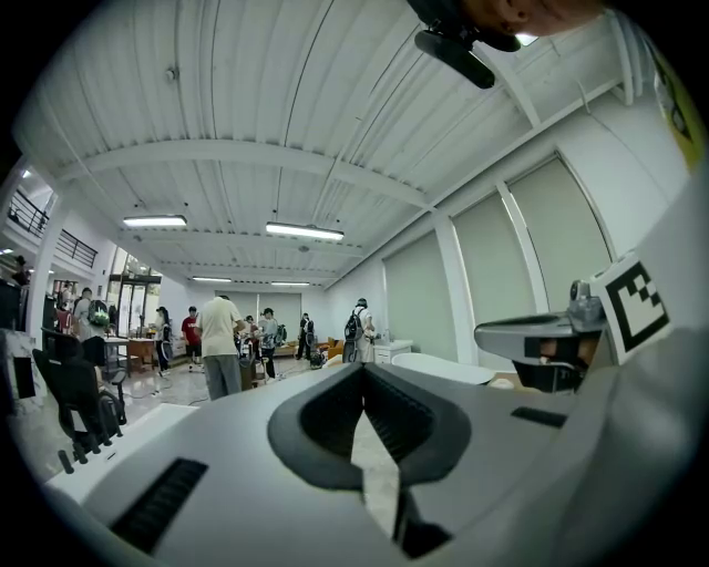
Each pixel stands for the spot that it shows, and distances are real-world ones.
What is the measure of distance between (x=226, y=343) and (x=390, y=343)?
2.436 m

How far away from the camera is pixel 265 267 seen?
4404 millimetres

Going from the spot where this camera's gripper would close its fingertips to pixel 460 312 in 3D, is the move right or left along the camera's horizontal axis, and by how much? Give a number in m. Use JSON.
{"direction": "right", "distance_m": 1.312}

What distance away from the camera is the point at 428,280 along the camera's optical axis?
2629 millimetres

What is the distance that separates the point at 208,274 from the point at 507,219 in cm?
633.7

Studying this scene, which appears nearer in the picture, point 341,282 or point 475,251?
point 475,251

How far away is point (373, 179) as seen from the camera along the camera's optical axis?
1.805 m

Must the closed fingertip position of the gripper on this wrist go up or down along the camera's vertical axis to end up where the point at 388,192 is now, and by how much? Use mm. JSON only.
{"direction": "up", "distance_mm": 1165}

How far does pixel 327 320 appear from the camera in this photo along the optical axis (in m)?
5.474

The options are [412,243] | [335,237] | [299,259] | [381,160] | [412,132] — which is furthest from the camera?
[299,259]

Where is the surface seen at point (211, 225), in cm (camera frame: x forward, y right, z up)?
(229.1, -257.1, 99.2)

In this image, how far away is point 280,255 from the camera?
3.829 m

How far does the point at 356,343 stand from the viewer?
280.3cm

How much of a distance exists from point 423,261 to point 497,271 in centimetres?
121.7

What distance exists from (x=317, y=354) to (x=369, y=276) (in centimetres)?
259.7

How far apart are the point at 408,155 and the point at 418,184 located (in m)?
0.522

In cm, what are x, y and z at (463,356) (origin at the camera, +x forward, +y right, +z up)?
(182.2, 135.4, -95.3)

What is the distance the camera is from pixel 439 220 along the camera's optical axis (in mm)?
2261

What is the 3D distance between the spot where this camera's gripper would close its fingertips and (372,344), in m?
2.916

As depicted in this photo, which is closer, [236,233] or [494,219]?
[494,219]

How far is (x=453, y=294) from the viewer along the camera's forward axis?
204.5cm

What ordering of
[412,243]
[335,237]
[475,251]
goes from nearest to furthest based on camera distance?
[475,251], [335,237], [412,243]

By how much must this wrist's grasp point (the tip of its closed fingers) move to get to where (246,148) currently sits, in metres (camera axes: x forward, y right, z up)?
(1.073, -1.086, 1.346)

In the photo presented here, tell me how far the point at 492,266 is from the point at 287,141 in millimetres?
2698

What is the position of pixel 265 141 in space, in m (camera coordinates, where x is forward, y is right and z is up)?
(1.258, -0.932, 1.423)

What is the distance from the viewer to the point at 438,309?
2.426 m

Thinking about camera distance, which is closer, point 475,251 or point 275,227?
point 475,251
